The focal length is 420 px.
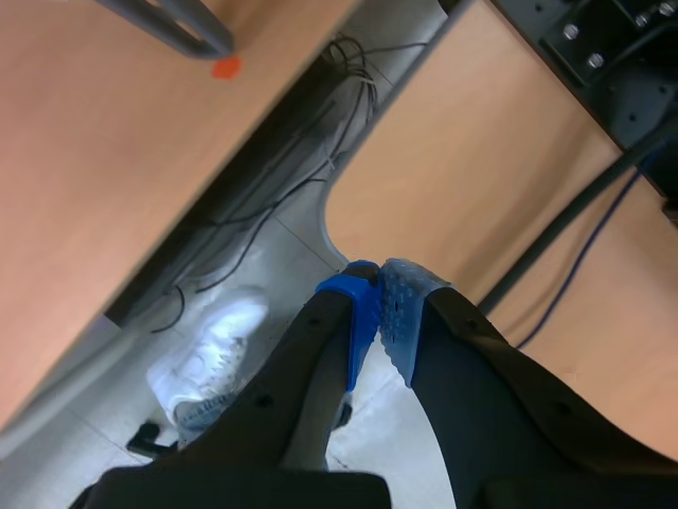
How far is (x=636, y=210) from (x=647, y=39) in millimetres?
142

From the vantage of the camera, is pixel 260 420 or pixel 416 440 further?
pixel 416 440

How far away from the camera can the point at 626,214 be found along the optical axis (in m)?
0.378

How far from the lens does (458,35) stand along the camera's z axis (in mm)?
345

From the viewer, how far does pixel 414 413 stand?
1311 millimetres

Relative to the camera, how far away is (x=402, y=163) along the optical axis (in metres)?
0.371

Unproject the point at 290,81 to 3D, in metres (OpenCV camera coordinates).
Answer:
(-0.047, -0.166, 0.378)

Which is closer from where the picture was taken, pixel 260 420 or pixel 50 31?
pixel 260 420

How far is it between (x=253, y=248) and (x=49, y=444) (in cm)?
99.0

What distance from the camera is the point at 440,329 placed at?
9.4cm

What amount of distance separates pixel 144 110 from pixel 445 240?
0.303m

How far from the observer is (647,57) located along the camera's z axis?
0.338 metres

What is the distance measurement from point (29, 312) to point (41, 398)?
0.755ft

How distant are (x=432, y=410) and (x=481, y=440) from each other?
0.90 inches

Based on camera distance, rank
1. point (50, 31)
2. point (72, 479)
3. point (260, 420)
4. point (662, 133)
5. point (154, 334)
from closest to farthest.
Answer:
point (260, 420), point (662, 133), point (50, 31), point (154, 334), point (72, 479)

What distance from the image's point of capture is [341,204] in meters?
0.381

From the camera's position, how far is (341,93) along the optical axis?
0.591 meters

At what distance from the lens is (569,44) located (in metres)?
0.331

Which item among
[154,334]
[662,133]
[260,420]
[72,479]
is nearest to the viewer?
[260,420]

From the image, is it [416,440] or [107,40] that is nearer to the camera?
[107,40]

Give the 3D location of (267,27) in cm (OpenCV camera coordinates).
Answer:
(-6.6, -20.6, 36.1)

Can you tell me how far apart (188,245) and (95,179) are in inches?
8.15

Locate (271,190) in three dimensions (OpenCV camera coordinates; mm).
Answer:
(-121, -123, 708)
